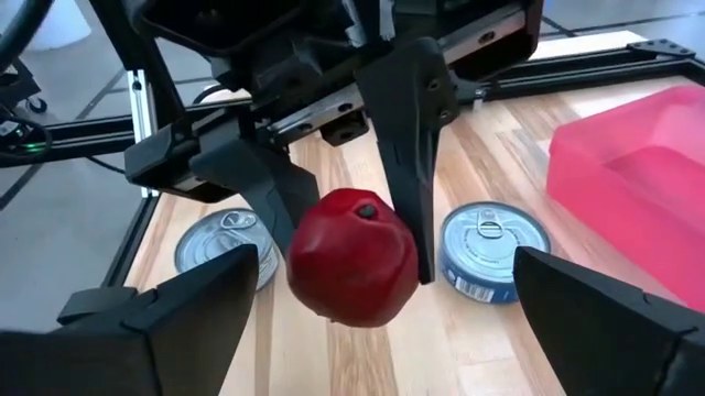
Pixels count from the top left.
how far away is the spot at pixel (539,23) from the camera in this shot Somewhere near 140 millimetres.
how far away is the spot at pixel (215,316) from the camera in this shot Somewhere near 81 millimetres.
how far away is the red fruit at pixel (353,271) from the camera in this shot Somewhere near 101 millimetres.
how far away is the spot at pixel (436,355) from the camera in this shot Somewhere near 256 millimetres.
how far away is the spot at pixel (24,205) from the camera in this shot Somewhere near 1728 millimetres.
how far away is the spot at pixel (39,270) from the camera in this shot Somewhere near 1413 millimetres.
